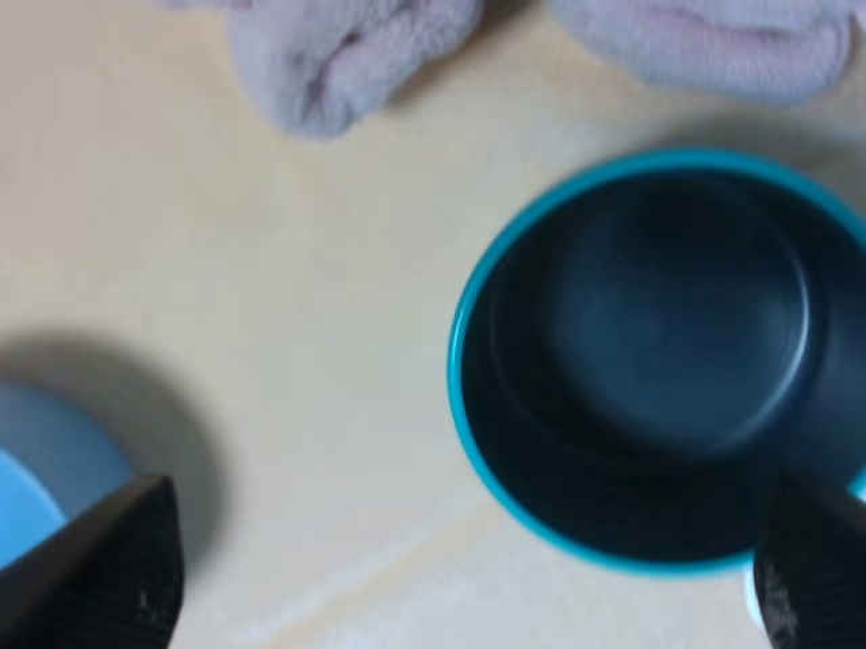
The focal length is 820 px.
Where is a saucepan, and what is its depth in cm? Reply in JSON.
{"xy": [663, 352], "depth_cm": 26.4}
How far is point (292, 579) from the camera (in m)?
0.297
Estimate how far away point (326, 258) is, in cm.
27.9
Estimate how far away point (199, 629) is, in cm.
30.4
